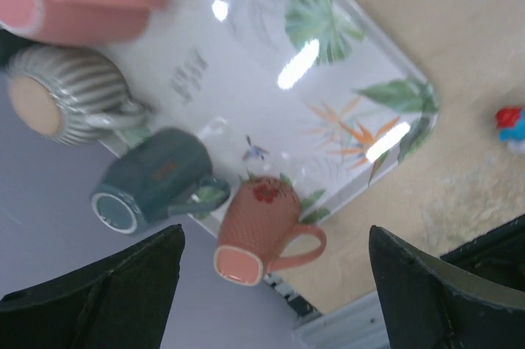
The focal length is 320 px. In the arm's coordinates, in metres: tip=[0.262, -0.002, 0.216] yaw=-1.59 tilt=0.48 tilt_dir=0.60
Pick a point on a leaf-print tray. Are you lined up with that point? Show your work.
Leaf-print tray: at (388, 81)
Spot straight below the gripper: (340, 121)
Offset right in the image ≈ 0.041 m
Offset up in the image ≈ 0.043 m
Image right, in the arm's axes = (cos(yaw), sin(yaw)) = (cos(-1.59), sin(-1.59)) = (-0.019, -1.000)
Image up, in the arm's axes = (-sin(yaw), cos(yaw)) = (1.000, -0.019)
Move = offset right * image right + offset up * image up = 0.041 * (-0.019, -1.000) + 0.043 * (1.000, -0.019) = (0.042, -0.042) m
Goal = tip + move = (0.262, -0.002) + (0.042, -0.042) = (0.304, -0.044) m
Length of the move = sqrt(0.042^2 + (-0.042)^2) = 0.059 m
Lined up (within 0.02 m)? 0.059 >= 0.02, so no
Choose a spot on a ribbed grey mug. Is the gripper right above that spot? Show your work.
Ribbed grey mug: at (64, 96)
Spot straight below the gripper: (340, 121)
Offset right in the image ≈ -0.247 m
Offset up in the image ≈ 0.025 m
Image right, in the arm's axes = (cos(yaw), sin(yaw)) = (cos(-1.59), sin(-1.59)) = (-0.019, -1.000)
Image up, in the arm's axes = (-sin(yaw), cos(yaw)) = (1.000, -0.019)
Move = offset right * image right + offset up * image up = -0.247 * (-0.019, -1.000) + 0.025 * (1.000, -0.019) = (0.030, 0.247) m
Goal = tip + move = (0.262, -0.002) + (0.030, 0.247) = (0.292, 0.245) m
Length of the move = sqrt(0.030^2 + 0.247^2) = 0.249 m
Lined up (within 0.02 m)? 0.249 >= 0.02, so no
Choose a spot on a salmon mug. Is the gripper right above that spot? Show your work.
Salmon mug: at (259, 228)
Spot straight below the gripper: (340, 121)
Offset right in the image ≈ -0.060 m
Offset up in the image ≈ -0.092 m
Image right, in the arm's axes = (cos(yaw), sin(yaw)) = (cos(-1.59), sin(-1.59)) = (-0.019, -1.000)
Image up, in the arm's axes = (-sin(yaw), cos(yaw)) = (1.000, -0.019)
Move = offset right * image right + offset up * image up = -0.060 * (-0.019, -1.000) + (-0.092) * (1.000, -0.019) = (-0.091, 0.062) m
Goal = tip + move = (0.262, -0.002) + (-0.091, 0.062) = (0.171, 0.060) m
Length of the move = sqrt((-0.091)^2 + 0.062^2) = 0.110 m
Lined up (within 0.02 m)? 0.110 >= 0.02, so no
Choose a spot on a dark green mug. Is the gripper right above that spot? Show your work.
Dark green mug: at (153, 177)
Spot straight below the gripper: (340, 121)
Offset right in the image ≈ -0.162 m
Offset up in the image ≈ -0.045 m
Image right, in the arm's axes = (cos(yaw), sin(yaw)) = (cos(-1.59), sin(-1.59)) = (-0.019, -1.000)
Image up, in the arm's axes = (-sin(yaw), cos(yaw)) = (1.000, -0.019)
Move = offset right * image right + offset up * image up = -0.162 * (-0.019, -1.000) + (-0.045) * (1.000, -0.019) = (-0.042, 0.163) m
Goal = tip + move = (0.262, -0.002) + (-0.042, 0.163) = (0.220, 0.161) m
Length of the move = sqrt((-0.042)^2 + 0.163^2) = 0.168 m
Lined up (within 0.02 m)? 0.168 >= 0.02, so no
